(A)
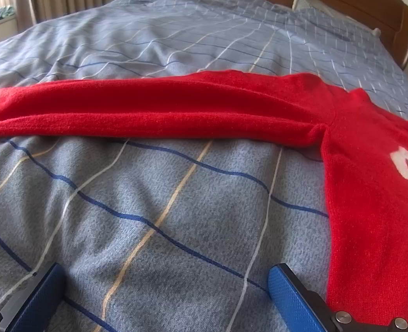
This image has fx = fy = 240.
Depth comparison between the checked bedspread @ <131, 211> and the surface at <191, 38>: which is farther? the surface at <191, 38>
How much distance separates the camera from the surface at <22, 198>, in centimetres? approximately 9.6 centimeters
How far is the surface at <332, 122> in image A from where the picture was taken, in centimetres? approximately 19.7 centimeters
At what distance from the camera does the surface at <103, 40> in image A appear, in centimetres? approximately 31.5 centimeters
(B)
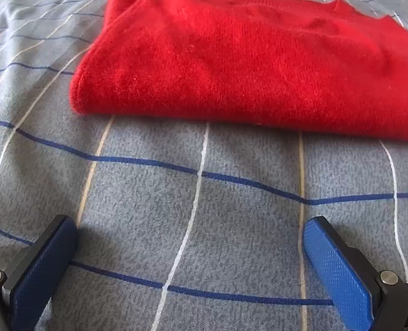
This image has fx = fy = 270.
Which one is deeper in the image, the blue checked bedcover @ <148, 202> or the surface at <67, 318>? the blue checked bedcover @ <148, 202>
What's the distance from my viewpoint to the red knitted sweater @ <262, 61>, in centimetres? approximately 12.9 centimeters
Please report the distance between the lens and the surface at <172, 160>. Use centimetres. approximately 10.8 centimeters
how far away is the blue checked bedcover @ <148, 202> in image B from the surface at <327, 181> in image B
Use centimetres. approximately 7.4 centimeters
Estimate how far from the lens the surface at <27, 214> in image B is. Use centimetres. approximately 8.8 centimeters
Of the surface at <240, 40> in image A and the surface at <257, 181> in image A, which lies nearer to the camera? the surface at <257, 181> in image A
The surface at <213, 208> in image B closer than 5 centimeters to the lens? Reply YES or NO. NO
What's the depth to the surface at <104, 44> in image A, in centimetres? approximately 29.7 centimeters
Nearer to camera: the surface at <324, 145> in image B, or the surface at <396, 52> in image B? the surface at <324, 145> in image B
